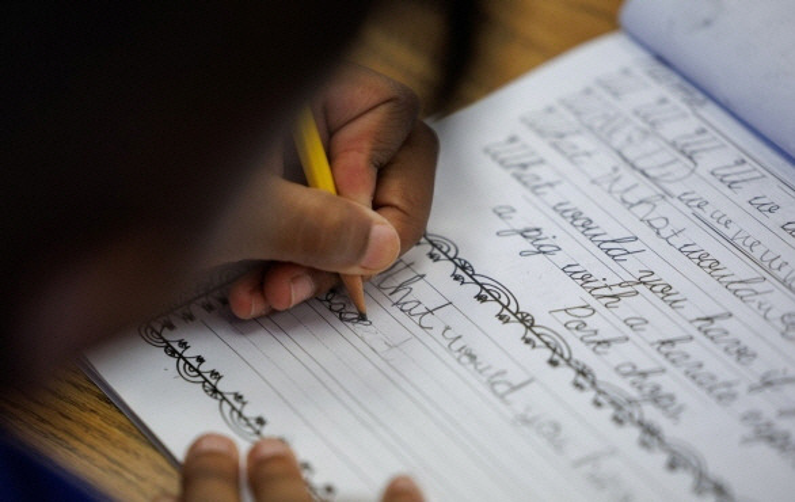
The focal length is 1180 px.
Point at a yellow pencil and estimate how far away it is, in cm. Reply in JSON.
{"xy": [324, 182], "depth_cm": 34.4}
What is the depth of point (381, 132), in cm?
36.3
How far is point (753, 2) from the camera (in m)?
0.392
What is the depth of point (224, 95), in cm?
25.7
